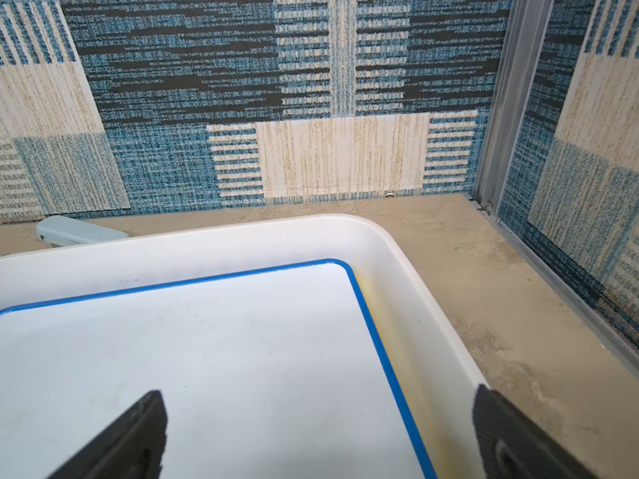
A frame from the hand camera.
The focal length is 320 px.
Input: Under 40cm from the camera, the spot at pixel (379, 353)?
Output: yes
